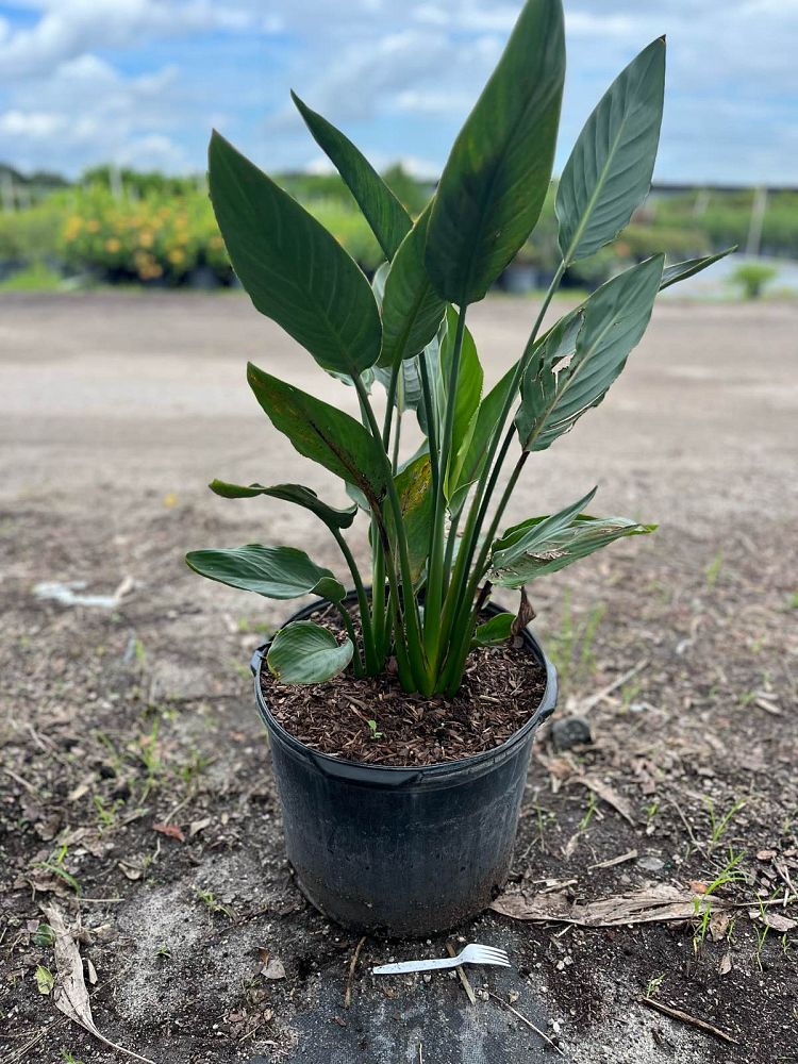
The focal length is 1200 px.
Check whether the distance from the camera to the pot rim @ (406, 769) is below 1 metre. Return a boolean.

False

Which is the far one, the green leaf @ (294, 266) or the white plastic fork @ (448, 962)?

It would be the white plastic fork.

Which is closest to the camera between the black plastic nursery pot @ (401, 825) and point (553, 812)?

Looks like the black plastic nursery pot @ (401, 825).

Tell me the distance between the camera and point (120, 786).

1.96 metres from the camera.

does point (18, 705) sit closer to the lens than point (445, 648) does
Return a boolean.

False

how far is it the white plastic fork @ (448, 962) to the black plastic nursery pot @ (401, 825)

Approximately 0.23 metres.

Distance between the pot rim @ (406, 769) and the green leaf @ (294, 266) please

Estimated: 0.62 metres.

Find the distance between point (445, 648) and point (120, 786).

Close to 0.65 metres.

